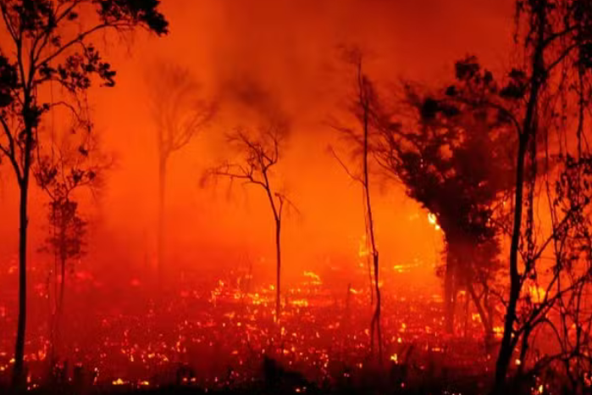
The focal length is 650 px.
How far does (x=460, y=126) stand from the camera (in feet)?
81.7

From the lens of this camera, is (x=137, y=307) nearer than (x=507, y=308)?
No

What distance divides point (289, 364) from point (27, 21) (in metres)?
9.78

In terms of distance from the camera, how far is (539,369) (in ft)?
34.1

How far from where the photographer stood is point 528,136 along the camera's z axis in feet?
38.0

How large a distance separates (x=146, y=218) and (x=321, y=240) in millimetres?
14569

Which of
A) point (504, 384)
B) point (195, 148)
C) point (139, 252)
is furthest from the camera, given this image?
point (195, 148)

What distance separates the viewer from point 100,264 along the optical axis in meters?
42.0

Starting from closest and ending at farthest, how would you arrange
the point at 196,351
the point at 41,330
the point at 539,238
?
1. the point at 539,238
2. the point at 196,351
3. the point at 41,330

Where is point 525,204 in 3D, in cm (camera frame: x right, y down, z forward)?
(426, 13, 1228)

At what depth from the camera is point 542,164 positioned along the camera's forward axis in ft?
72.8

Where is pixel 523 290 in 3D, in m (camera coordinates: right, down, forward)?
(4.72, 1.91, 13.79)

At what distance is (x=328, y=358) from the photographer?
18544mm

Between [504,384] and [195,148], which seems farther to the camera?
[195,148]

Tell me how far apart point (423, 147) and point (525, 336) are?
14.5 m

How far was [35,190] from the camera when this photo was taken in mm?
42351

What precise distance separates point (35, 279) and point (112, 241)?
1187 cm

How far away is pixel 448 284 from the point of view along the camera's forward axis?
92.2ft

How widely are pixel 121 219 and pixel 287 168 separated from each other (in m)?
15.4

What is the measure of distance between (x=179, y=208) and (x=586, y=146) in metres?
48.5

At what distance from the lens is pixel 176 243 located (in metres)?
49.8

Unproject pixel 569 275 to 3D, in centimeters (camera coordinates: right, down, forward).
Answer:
(484, 136, 1178)

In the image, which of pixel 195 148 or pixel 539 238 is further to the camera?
pixel 195 148
